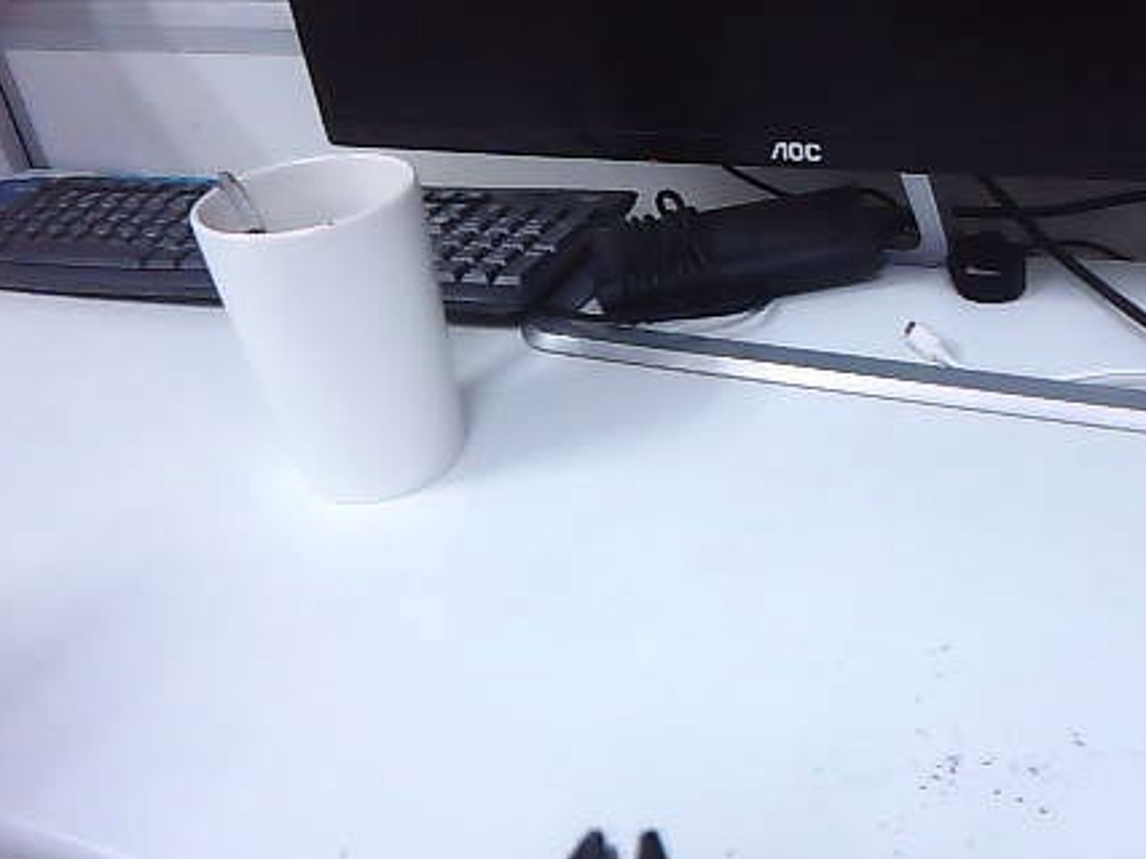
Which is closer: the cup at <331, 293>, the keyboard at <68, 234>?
cup
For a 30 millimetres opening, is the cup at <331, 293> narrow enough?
no
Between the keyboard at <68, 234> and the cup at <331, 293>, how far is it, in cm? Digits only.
38.9
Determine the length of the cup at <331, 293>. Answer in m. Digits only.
0.143
